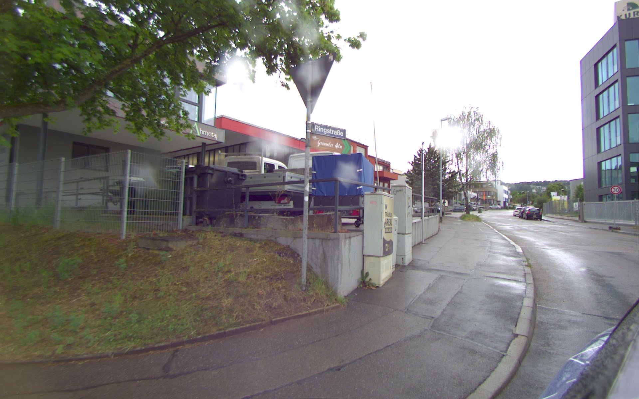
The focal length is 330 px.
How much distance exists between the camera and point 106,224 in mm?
7484

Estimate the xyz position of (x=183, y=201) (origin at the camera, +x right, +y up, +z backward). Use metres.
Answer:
(-2.83, -0.13, -7.08)

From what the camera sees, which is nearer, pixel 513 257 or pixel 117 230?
pixel 117 230

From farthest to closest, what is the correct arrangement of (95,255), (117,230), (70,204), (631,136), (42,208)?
(631,136) > (42,208) > (70,204) > (117,230) > (95,255)

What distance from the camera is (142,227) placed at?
697cm

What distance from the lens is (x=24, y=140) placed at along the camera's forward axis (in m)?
14.5

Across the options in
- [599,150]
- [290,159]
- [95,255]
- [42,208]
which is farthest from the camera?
[599,150]

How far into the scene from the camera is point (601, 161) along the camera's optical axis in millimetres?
40803

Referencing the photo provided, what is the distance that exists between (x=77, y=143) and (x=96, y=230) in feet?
42.5

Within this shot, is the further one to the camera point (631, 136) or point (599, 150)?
point (599, 150)

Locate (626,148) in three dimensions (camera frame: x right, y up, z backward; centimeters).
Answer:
(3361, 492, -3572)

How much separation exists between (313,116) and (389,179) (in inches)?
2137

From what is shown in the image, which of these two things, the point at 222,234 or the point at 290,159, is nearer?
the point at 222,234

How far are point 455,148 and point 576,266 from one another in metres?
37.1

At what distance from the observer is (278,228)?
5619 mm

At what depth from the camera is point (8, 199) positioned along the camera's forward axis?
332 inches

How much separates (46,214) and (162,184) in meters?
2.57

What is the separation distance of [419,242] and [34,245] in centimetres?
940

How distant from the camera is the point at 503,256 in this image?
852 centimetres

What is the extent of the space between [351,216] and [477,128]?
38.5 m

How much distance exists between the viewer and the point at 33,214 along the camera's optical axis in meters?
7.69

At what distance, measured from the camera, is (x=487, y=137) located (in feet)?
130

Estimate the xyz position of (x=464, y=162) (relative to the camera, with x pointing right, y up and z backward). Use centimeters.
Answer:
(1804, 388, -4008)
